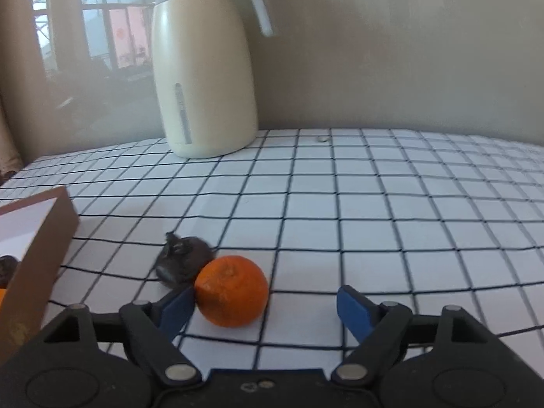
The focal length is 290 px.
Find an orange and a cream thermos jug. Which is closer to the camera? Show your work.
Orange: pixel (232, 285), depth: about 15.0 cm
Cream thermos jug: pixel (201, 57), depth: about 29.6 cm
Compare the depths: 15.0 < 29.6
Closer to the camera: orange
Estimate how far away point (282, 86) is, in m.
0.413
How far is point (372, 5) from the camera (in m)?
0.316
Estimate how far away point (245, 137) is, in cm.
37.5
